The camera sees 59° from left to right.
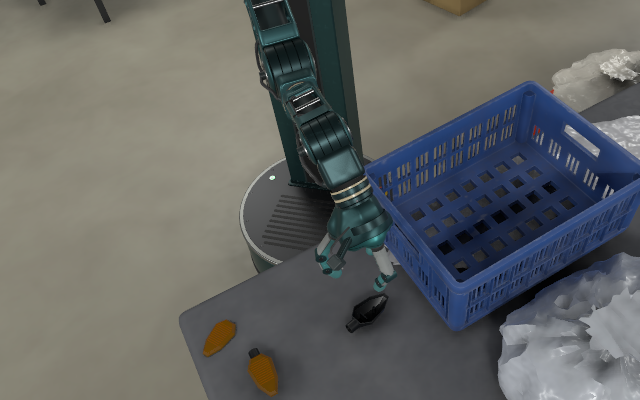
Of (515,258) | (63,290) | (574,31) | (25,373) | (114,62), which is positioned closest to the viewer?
(515,258)

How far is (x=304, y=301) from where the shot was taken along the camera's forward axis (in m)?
1.077

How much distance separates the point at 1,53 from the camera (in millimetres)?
3350

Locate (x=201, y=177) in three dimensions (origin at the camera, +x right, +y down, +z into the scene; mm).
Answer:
(-501, -95, 2373)

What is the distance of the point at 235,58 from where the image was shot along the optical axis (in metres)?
2.952

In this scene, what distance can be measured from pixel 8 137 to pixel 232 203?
52.48 inches

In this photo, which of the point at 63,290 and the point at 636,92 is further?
the point at 63,290

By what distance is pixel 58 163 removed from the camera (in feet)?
8.441

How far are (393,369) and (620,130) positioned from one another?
29.70 inches

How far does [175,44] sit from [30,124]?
871mm

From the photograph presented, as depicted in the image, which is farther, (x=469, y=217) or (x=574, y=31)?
(x=574, y=31)

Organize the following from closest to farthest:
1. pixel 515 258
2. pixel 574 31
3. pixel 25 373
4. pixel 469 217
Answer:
pixel 515 258
pixel 469 217
pixel 25 373
pixel 574 31

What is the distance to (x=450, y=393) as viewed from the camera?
0.920 metres

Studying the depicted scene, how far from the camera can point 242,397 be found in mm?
966

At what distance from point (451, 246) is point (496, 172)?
0.666ft

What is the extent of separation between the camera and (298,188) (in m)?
1.902

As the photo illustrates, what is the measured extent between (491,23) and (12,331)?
8.277ft

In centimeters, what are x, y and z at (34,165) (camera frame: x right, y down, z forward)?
(-131.6, -15.9, 258.8)

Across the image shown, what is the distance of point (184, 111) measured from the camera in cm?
270.3

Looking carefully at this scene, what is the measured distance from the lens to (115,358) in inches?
72.68

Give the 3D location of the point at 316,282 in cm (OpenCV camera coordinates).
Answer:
(-0.7, 16.2, 110.3)

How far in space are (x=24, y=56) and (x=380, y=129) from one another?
223.8 centimetres

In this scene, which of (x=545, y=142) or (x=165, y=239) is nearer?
(x=545, y=142)
